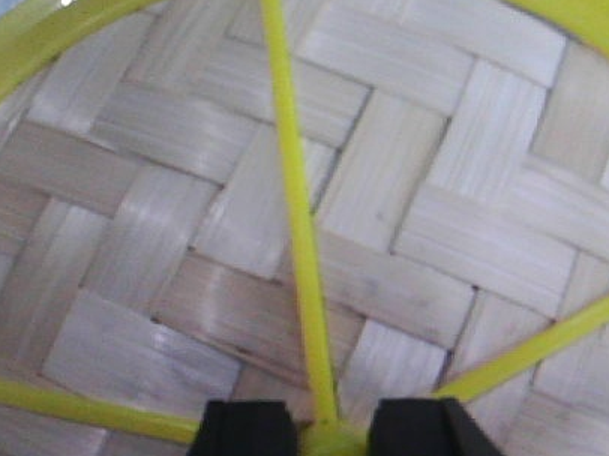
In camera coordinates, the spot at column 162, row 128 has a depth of 15 cm.
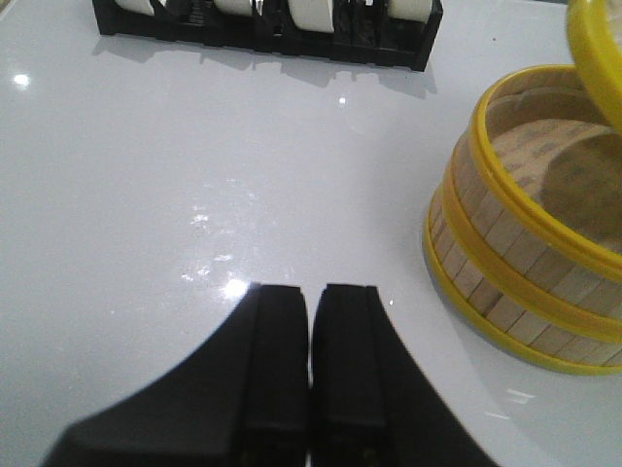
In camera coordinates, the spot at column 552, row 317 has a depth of 33 cm.
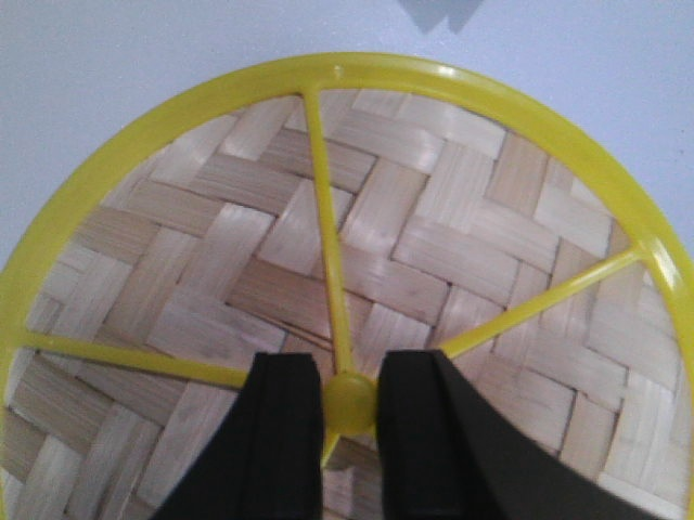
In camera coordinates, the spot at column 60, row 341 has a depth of 14 cm.
